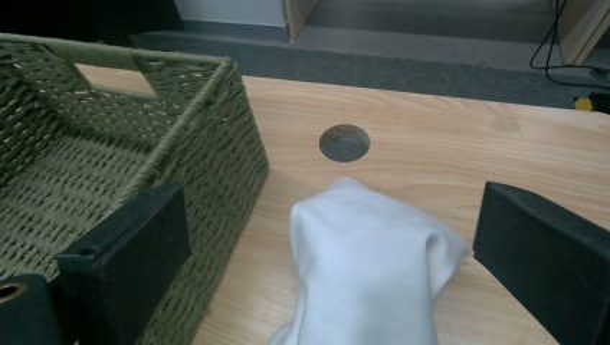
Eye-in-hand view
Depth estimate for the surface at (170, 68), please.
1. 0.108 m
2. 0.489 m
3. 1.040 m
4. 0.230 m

4. 0.230 m

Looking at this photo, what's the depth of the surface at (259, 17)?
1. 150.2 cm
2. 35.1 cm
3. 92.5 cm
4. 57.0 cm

1. 150.2 cm

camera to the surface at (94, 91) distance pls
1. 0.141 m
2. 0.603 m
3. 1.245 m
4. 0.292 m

4. 0.292 m

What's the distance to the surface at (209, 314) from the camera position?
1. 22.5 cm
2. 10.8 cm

1. 22.5 cm

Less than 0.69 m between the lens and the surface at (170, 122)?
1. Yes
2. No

1. Yes

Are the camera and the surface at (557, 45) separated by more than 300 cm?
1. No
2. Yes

1. No

